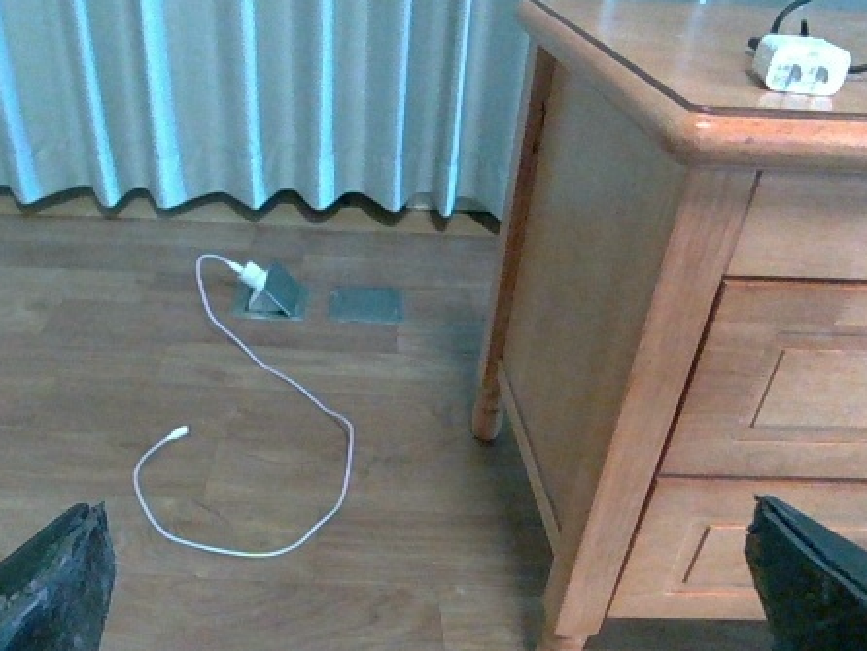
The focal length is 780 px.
finger alignment to the charger at <799, 63> (centimeters; positive means right and down) = 24, -1
the nightstand at <634, 292> left-right relation to gripper = right
remaining stroke from the gripper tips to the charger at <799, 63> (centimeters) = 36
